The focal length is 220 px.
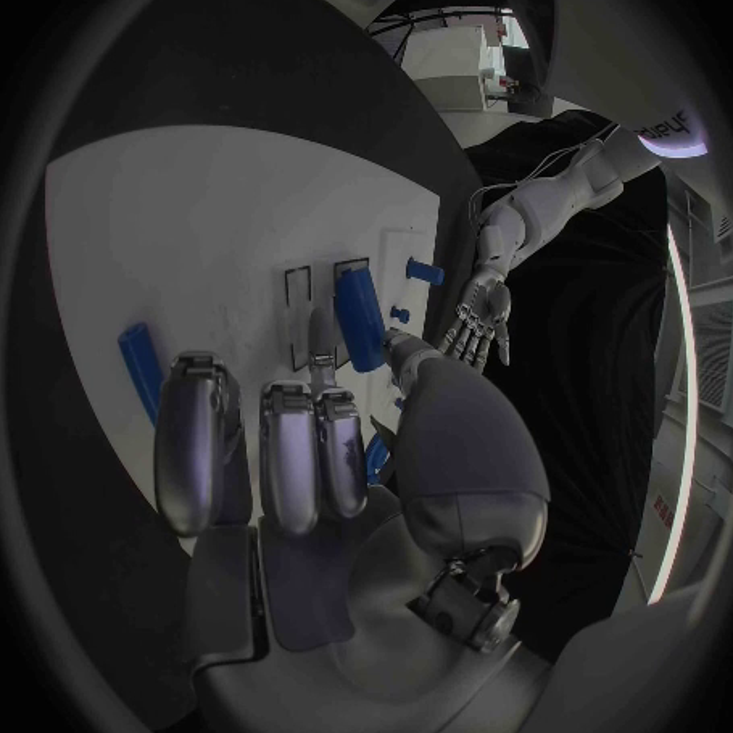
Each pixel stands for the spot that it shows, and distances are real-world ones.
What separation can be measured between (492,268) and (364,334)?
33.1 cm

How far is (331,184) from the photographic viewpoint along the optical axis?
0.131 m

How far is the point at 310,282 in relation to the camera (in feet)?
0.426

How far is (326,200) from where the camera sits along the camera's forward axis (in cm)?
13.2

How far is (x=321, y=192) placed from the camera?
0.419ft

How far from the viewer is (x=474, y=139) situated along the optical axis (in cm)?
94.9

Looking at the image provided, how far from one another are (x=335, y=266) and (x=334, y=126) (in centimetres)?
8.6

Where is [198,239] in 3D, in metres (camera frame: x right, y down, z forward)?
(-0.081, -0.049, 0.079)

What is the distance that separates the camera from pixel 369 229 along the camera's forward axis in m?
0.177

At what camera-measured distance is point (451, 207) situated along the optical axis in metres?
0.334

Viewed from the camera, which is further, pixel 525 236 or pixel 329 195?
pixel 525 236

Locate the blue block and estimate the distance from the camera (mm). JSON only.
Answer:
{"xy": [360, 313], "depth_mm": 145}

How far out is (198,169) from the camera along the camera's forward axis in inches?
2.64

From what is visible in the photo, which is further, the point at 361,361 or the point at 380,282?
the point at 380,282

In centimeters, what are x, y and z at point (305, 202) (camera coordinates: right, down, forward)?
(-4.0, -8.5, 12.1)

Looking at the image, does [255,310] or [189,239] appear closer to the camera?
[189,239]

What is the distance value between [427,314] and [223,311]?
1.059ft
